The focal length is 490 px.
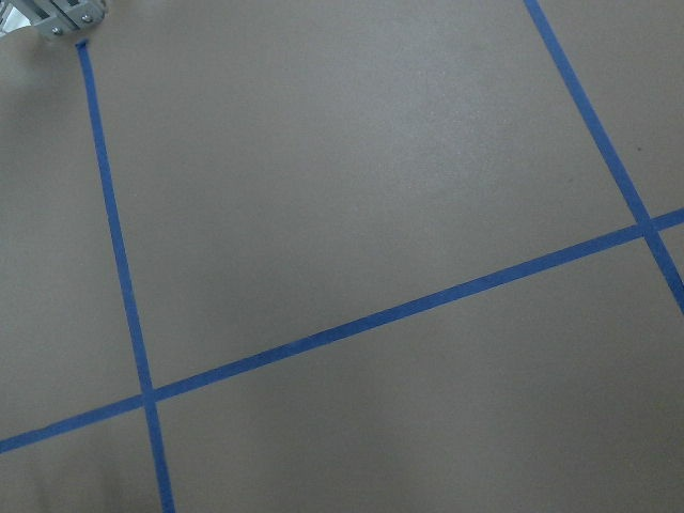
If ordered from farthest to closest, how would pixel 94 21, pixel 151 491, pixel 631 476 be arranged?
pixel 94 21
pixel 151 491
pixel 631 476

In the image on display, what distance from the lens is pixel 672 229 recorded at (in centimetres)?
34.8

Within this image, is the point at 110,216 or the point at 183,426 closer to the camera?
the point at 183,426

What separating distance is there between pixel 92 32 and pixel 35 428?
376mm

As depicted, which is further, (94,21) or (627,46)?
(94,21)

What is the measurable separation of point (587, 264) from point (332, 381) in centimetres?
20.3

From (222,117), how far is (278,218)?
11.3cm

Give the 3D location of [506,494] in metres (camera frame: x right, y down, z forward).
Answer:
(0.109, 0.160, 0.328)

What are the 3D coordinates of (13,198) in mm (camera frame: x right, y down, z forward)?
(-310, -53, 463)

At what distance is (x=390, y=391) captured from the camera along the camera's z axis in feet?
1.17

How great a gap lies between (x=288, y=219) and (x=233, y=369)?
12.7 centimetres

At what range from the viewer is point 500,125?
391 mm

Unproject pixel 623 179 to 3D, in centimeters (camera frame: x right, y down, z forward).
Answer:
(20.7, -5.6, 36.3)

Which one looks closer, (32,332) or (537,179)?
(537,179)

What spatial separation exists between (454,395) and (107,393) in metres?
0.27

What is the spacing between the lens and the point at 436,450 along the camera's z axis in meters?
0.34

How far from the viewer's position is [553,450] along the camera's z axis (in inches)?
12.94

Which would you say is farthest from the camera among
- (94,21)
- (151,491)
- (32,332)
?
(94,21)

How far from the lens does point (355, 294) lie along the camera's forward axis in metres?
0.38

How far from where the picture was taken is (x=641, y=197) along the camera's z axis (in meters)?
0.36

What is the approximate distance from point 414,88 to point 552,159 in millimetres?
126

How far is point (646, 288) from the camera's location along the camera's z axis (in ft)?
1.12

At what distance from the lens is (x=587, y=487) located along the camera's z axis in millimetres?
320
